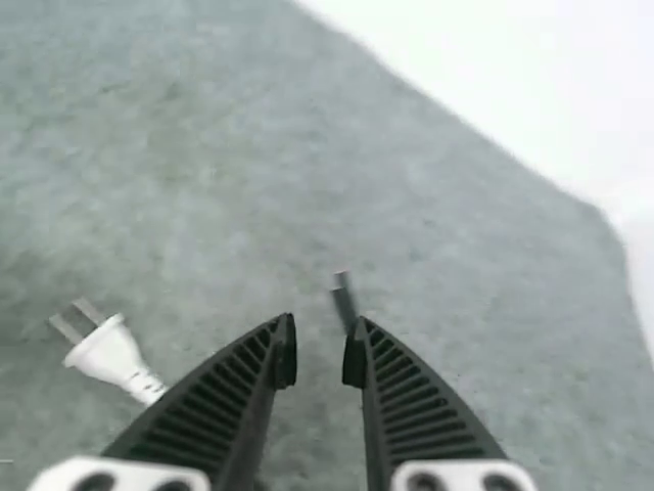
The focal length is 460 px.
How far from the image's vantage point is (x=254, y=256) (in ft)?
0.855

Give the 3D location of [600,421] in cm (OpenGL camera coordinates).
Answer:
(21.1, -14.1, -37.1)

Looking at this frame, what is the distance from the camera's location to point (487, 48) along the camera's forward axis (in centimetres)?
43.5

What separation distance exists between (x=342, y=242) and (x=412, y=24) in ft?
0.799

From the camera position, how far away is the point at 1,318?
180 millimetres

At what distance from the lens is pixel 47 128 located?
227 mm

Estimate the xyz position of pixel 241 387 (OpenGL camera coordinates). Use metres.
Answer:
(-0.021, -0.030, -0.099)

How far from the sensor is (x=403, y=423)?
0.089m

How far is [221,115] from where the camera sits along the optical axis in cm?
29.7

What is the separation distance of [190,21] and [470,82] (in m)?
0.272

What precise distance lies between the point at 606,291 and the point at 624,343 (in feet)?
0.187

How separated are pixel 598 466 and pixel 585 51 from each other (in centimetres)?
35.7

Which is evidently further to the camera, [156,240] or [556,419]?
[556,419]

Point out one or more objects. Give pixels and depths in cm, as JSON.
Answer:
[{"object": "white two-prong plug", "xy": [103, 350], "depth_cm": 18.7}]

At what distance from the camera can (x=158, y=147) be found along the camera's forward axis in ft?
0.848

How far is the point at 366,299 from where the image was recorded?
0.959 ft

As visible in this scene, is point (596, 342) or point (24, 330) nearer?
point (24, 330)

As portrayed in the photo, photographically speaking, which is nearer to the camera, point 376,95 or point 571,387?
point 571,387
